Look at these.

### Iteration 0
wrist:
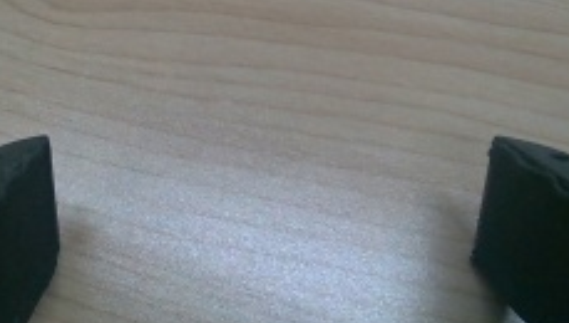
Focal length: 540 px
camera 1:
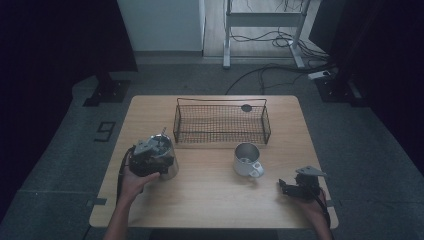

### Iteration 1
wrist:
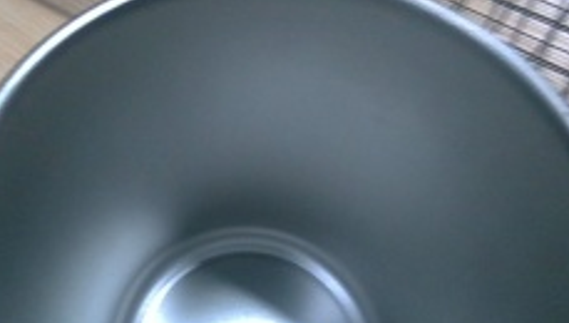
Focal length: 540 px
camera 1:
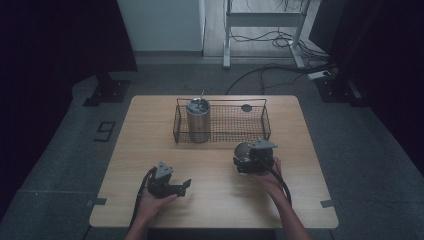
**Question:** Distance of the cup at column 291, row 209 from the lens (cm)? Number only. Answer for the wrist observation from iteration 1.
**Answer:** 11.1

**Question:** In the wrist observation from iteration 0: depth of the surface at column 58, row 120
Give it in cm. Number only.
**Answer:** 11.3

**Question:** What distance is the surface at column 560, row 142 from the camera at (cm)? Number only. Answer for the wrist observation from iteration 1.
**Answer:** 7.7

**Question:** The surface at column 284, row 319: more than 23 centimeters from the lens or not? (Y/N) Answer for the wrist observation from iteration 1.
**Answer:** N.

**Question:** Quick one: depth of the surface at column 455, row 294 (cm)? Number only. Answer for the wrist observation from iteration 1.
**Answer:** 9.3

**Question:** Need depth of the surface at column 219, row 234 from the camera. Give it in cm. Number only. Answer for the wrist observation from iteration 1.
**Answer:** 11.5

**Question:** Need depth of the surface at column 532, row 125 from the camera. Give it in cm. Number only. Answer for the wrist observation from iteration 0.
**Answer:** 12.5

